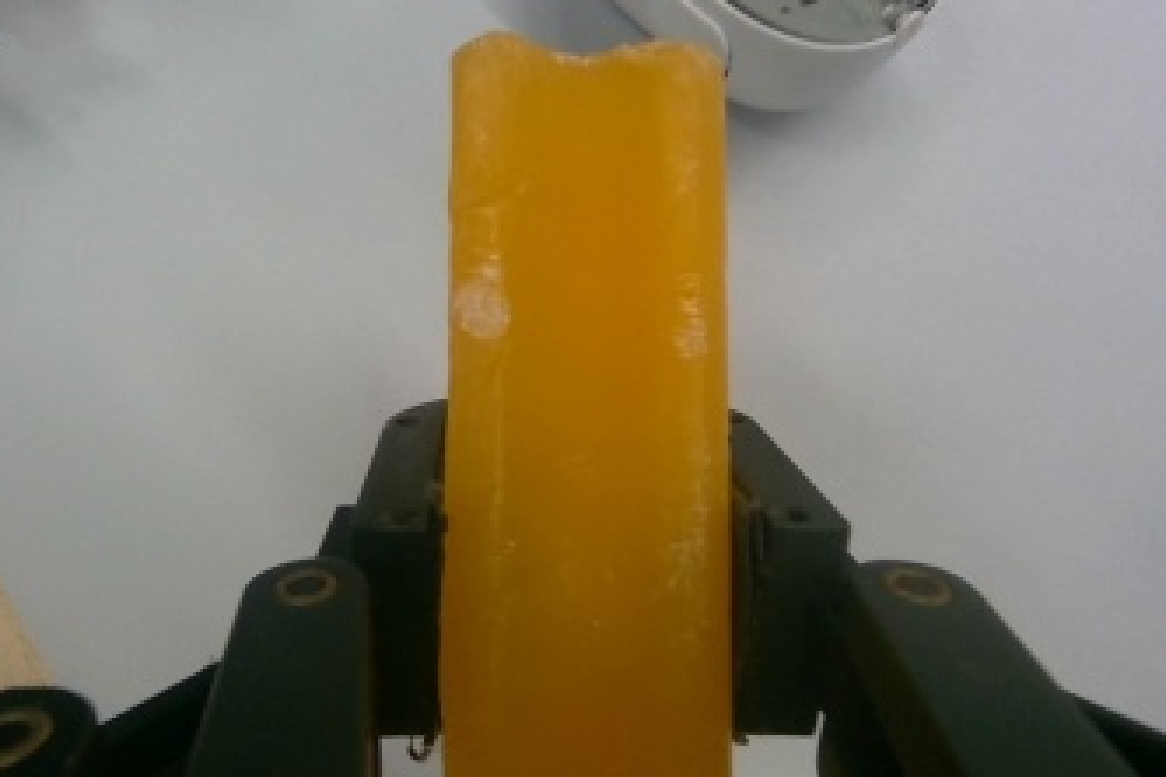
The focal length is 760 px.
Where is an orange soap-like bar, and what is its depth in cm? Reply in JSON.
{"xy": [586, 656], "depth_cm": 7.9}
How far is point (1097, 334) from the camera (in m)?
0.230
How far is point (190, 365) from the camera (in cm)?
23.6
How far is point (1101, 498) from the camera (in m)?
0.215
